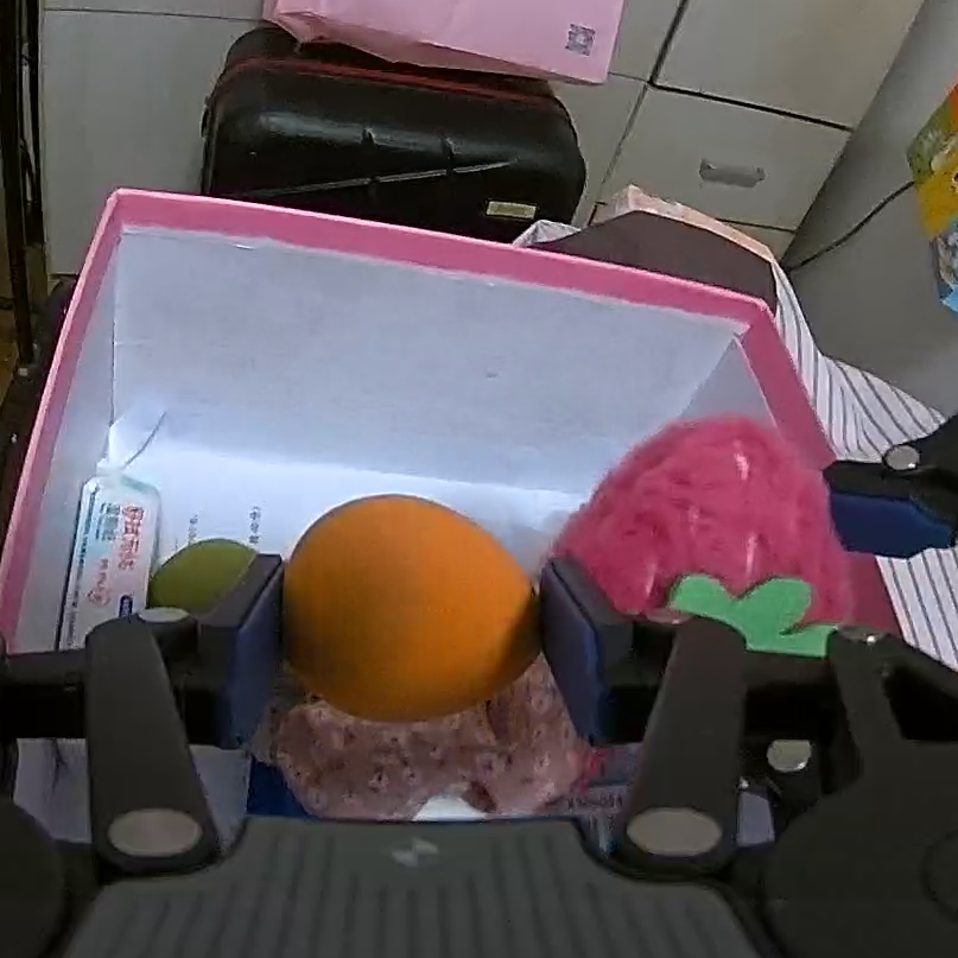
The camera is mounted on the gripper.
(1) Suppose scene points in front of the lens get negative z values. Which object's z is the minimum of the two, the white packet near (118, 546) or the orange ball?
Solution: The white packet
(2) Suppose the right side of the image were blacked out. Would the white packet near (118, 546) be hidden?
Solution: No
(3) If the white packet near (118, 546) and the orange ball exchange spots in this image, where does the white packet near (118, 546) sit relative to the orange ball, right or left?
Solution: Right
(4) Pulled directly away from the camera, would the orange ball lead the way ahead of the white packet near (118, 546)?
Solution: No
